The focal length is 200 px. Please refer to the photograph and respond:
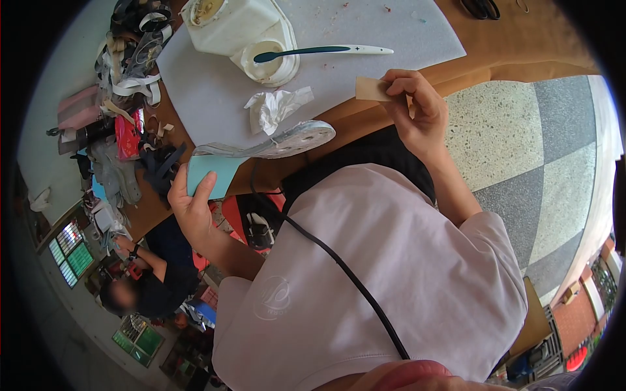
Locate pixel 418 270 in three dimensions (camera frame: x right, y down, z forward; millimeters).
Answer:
(85, 59, 156)

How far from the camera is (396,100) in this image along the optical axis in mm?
192

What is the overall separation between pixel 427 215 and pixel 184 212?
278mm

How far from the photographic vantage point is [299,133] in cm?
12.6

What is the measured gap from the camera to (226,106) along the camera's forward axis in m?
0.287

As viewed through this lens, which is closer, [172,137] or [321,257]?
[321,257]

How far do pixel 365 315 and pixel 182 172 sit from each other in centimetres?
23.2

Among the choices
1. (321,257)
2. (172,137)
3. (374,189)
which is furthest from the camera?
(172,137)

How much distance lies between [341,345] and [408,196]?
16.3 cm

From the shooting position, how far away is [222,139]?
1.010ft

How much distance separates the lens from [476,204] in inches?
11.11

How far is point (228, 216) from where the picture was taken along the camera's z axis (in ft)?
2.414

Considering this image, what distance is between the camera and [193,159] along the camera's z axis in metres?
0.177

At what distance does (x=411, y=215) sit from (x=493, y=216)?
0.144 metres

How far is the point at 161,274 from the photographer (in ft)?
2.492

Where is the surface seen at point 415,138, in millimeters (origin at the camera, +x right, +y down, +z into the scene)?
(99, -70, 191)

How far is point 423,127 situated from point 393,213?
9.8 cm

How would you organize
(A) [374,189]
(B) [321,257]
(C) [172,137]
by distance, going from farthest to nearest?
(C) [172,137] → (A) [374,189] → (B) [321,257]

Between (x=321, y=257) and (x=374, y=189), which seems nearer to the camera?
(x=321, y=257)

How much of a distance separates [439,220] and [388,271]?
0.290 ft

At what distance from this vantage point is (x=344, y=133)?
0.360 metres

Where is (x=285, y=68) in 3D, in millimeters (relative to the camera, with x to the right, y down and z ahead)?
(-49, -180, 221)
